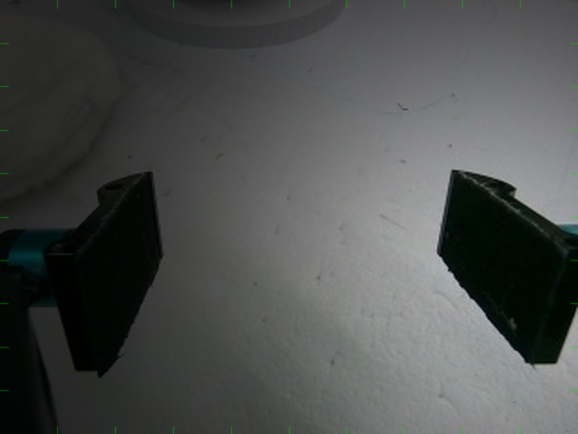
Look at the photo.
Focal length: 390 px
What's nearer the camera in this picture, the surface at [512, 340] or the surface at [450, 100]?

Pretty sure it's the surface at [512, 340].

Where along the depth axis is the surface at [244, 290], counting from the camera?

Its depth is about 6.0 in.

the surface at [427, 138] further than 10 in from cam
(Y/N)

N

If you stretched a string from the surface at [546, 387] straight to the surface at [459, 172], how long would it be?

That's roughly 3.5 in.

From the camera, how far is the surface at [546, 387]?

Looks like 5.5 in.

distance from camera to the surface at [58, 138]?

That's 6.5 in.

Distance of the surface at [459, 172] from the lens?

I'd say 4.2 in.

